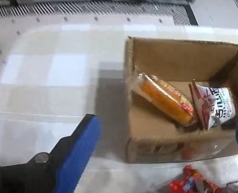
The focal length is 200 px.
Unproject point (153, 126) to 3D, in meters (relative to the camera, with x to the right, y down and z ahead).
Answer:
(0.052, 0.047, 0.314)

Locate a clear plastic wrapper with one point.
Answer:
[166, 98]

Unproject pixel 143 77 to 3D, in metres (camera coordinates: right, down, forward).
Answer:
(0.035, -0.028, 0.295)

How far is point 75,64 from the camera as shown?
15.24 inches

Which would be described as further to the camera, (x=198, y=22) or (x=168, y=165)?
(x=198, y=22)

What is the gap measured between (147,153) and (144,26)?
0.324 meters

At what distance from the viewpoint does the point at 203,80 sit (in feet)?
1.148

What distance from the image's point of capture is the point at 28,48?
41.0 cm

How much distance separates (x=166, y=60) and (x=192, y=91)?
0.071 meters

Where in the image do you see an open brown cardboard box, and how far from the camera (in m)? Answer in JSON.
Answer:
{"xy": [197, 107], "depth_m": 0.309}

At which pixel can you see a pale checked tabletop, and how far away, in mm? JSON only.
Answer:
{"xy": [43, 80], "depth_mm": 363}

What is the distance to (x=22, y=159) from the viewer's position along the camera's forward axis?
0.282 meters

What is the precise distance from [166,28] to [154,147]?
0.338 m

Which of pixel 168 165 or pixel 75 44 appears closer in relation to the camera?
pixel 168 165

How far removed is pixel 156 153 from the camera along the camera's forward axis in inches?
9.65

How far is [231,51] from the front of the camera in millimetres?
290

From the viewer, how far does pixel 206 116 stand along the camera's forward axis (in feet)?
0.922

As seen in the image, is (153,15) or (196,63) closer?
(196,63)

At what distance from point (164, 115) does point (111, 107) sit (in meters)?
0.088

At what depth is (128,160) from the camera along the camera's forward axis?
278mm
